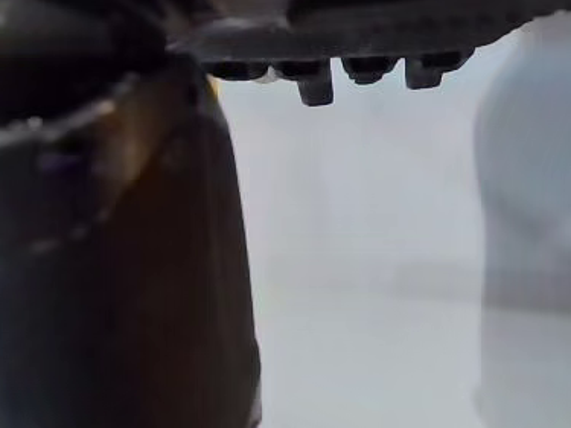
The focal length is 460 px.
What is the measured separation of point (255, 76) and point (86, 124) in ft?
0.12

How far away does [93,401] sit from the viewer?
0.07m

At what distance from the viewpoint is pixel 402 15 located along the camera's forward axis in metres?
0.08

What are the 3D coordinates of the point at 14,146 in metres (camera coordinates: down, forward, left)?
(-0.008, 0.058, 0.034)

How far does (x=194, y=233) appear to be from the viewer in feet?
0.25

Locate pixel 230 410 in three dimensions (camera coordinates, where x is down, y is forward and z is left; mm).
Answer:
(34, 85, 9)

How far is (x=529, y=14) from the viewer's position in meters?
0.08

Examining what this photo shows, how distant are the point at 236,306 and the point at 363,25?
0.06m

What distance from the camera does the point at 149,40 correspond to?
69 mm

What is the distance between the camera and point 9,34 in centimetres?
6.6

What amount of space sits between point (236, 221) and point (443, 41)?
54 millimetres

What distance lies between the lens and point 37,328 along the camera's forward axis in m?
0.04

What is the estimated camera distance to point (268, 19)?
74 mm

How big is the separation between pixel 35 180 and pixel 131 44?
2.6 cm

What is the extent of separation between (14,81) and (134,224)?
2.6 cm

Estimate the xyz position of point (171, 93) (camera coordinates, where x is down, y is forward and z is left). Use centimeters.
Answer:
(-2.0, 7.5, 1.9)

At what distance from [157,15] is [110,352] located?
0.161 feet

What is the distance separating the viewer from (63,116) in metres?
0.06
